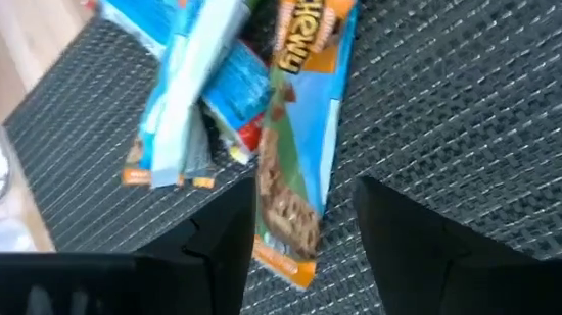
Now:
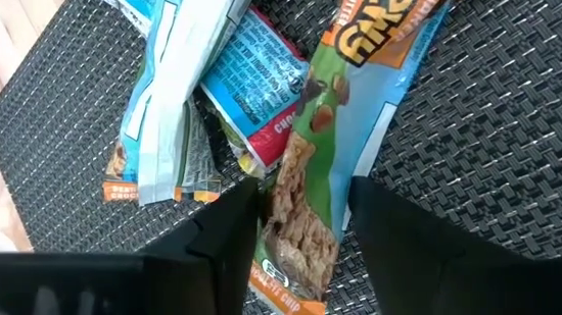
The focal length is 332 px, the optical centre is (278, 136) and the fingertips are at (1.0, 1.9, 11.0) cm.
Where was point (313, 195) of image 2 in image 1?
[289, 174]
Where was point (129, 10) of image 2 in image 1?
[146, 37]
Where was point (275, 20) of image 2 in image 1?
[255, 44]
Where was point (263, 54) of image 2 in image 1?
[247, 71]
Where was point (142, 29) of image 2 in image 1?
[153, 50]
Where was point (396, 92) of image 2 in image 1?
[336, 90]
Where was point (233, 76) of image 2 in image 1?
[226, 87]
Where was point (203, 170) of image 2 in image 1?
[202, 160]
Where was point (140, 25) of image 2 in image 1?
[152, 48]
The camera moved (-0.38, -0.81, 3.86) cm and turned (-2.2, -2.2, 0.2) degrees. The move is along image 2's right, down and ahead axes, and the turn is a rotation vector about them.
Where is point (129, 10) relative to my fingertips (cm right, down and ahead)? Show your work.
Match in image 1: (146, 37)
Lens distortion: small
With the camera's turn undone = (146, 37) rotated by (2.2, 2.2, -0.2) degrees = (159, 25)
Disparity in x = 159 - 129 = 30 px
Pixels from centre = 159 - 278 = -119 px
Depth = (focal length * move right - pixels from centre * move ahead) / disparity = (332 * (-0.38) - (-119) * 3.86) / 30 = (-126.16 - (-459.34)) / 30 = 333.18 / 30 = 11.1 cm
Right of the camera = (x - centre x) * depth / focal length = (129 - 278) * 11.1 / 332 = -5.0 cm
Down from the camera = (y - centre y) * depth / focal length = (10 - 136) * 11.1 / 332 = -4.2 cm
Offset = (right, down, depth) - fingertips = (-5.0, -4.2, 11.1) - (1.0, 1.9, 11.0) = (-6.0, -6.1, 0.1) cm
Between the fingers? no
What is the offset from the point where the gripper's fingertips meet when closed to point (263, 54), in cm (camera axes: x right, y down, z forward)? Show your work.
Match in image 1: (247, 71)
Lens distortion: small
With the camera's turn undone = (247, 71) rotated by (2.2, 2.2, -0.2) degrees = (259, 58)
Disparity in x = 259 - 263 = -4 px, too small to triangulate
Depth by eye ~ 9.6 cm
Right of the camera = (x - centre x) * depth / focal length = (263 - 278) * 9.6 / 332 = -0.4 cm
Down from the camera = (y - centre y) * depth / focal length = (54 - 136) * 9.6 / 332 = -2.4 cm
Offset = (right, down, depth) - fingertips = (-0.4, -2.4, 9.6) - (1.0, 1.9, 11.0) = (-1.4, -4.3, -1.4) cm
Between the fingers? no
